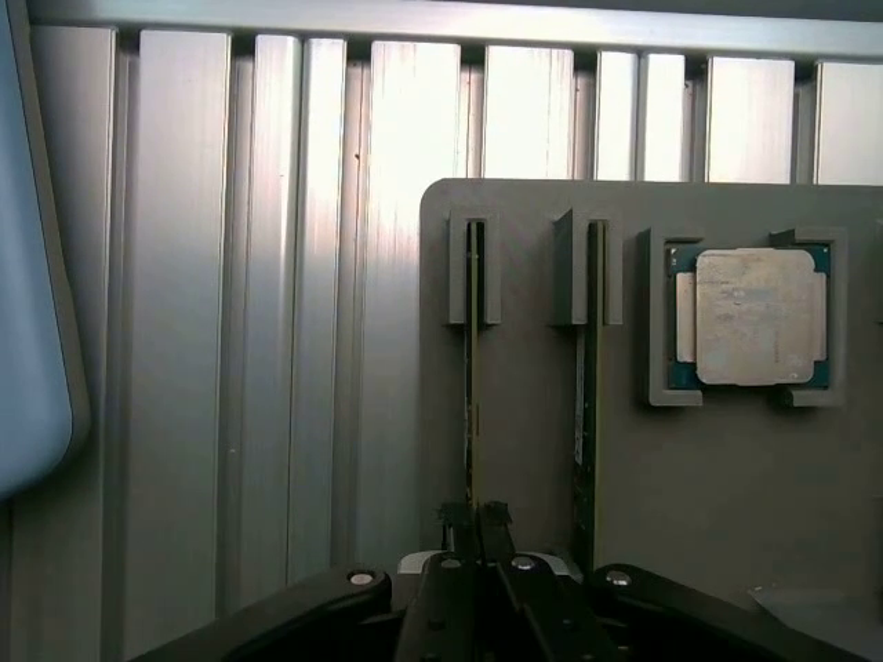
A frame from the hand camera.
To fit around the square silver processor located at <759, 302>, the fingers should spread 4.8 cm.
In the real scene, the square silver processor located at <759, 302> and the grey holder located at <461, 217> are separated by 9.8 cm, point to point.
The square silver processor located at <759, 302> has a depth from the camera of 17.1 cm.
